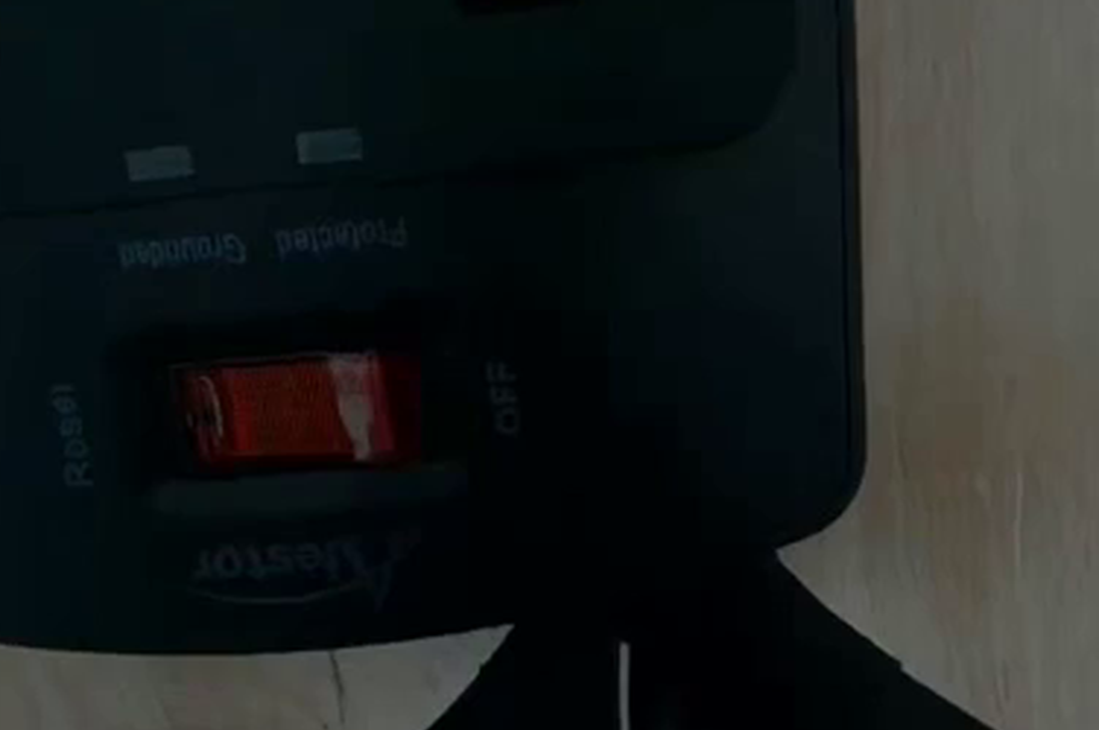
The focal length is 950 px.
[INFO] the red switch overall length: 20 mm.
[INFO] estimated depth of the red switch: 79 mm.
